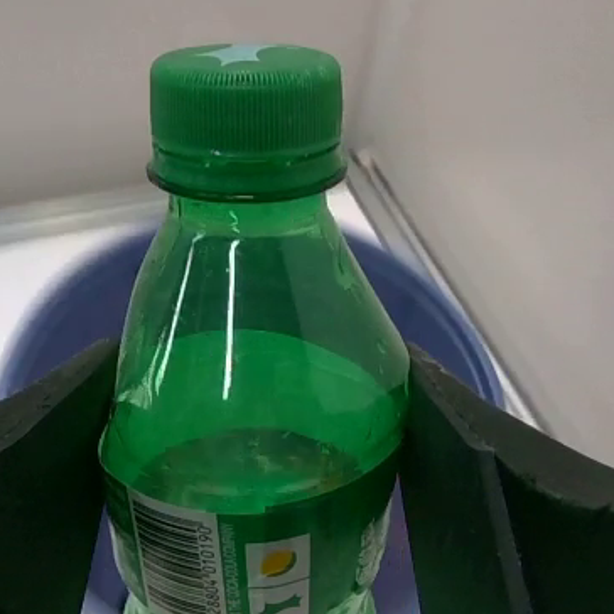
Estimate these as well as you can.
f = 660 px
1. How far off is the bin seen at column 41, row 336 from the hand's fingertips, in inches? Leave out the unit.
8.5
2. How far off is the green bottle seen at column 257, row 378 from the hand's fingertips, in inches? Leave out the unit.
1.7
